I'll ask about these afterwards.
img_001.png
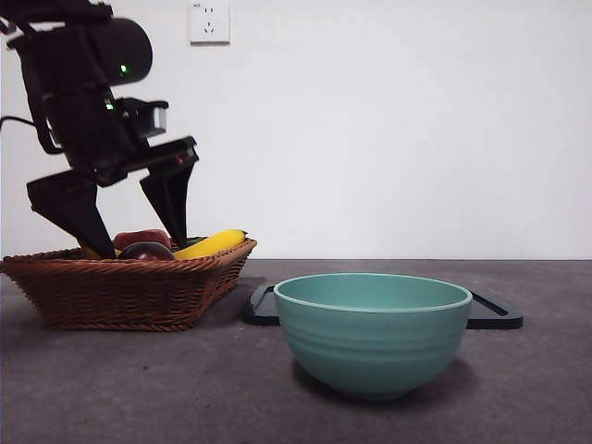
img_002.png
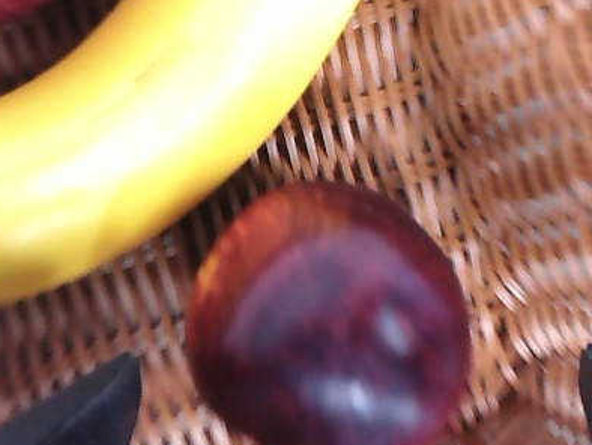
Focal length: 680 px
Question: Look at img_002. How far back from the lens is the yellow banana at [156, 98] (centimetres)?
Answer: 13.6

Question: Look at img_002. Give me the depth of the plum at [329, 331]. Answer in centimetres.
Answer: 12.2

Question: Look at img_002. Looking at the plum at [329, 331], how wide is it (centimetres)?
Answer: 5.6

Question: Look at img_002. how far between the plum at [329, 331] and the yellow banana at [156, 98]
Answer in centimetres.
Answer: 5.8

